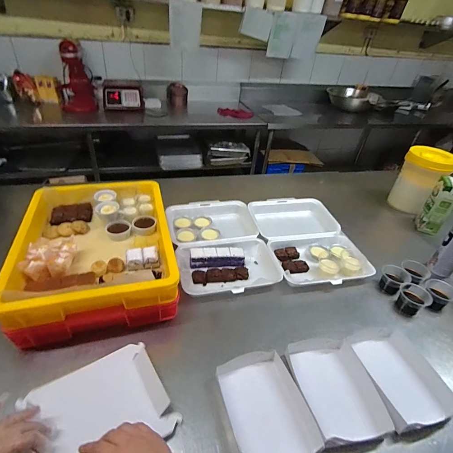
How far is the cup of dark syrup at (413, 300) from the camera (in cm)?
74.1
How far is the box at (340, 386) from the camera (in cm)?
54.7
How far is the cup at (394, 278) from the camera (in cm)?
79.2
